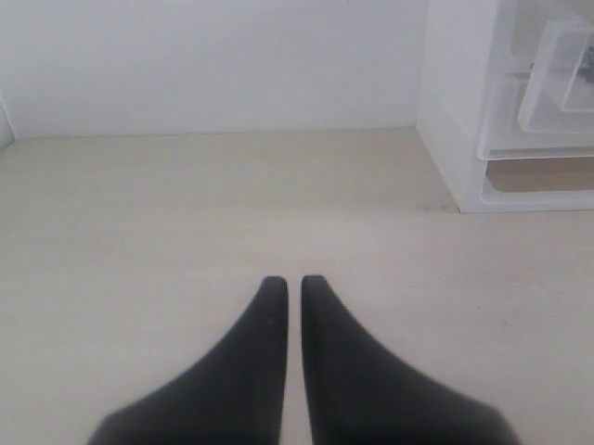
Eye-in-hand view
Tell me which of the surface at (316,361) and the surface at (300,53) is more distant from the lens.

The surface at (300,53)

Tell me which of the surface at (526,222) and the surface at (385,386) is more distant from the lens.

The surface at (526,222)

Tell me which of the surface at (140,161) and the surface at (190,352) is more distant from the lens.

The surface at (140,161)

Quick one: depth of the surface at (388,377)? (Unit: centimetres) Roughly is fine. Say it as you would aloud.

Six centimetres

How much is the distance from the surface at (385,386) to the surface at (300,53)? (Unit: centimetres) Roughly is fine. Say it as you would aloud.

Fifty-three centimetres

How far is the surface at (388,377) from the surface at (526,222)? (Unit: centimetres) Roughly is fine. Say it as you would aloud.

Forty centimetres

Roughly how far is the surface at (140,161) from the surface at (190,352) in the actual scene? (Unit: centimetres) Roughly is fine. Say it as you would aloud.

Thirty-one centimetres

